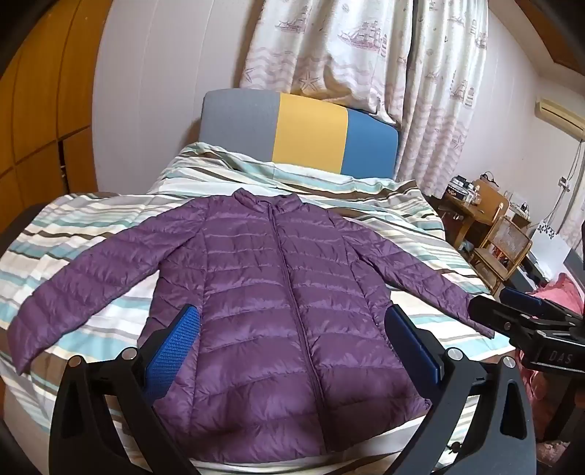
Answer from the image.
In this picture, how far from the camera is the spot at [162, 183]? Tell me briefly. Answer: 65.0 centimetres, roughly.
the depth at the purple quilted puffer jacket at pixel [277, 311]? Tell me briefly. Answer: The purple quilted puffer jacket at pixel [277, 311] sits about 31.8 centimetres away.
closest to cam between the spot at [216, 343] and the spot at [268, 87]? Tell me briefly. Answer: Closer: the spot at [216, 343]
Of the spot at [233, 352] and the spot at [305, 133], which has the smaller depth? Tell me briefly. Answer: The spot at [233, 352].
